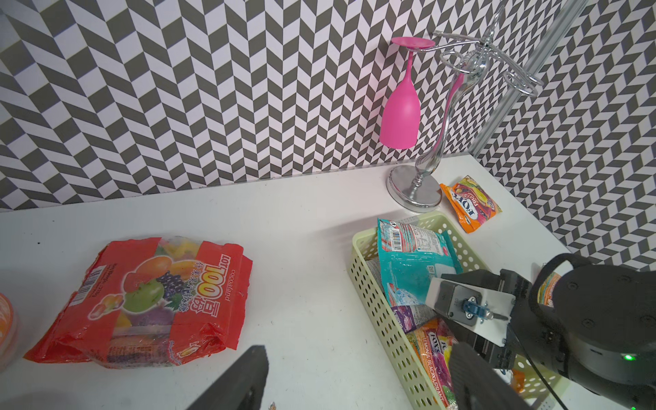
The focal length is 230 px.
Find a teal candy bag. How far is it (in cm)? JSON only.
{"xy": [418, 257], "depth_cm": 37.5}
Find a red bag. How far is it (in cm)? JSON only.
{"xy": [153, 309], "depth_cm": 26.4}
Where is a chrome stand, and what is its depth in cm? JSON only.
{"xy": [413, 188], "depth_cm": 59.1}
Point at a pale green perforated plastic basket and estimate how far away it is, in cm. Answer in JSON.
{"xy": [386, 329], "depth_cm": 32.8}
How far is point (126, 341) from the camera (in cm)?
24.4
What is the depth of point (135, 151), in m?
0.376
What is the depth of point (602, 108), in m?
0.581
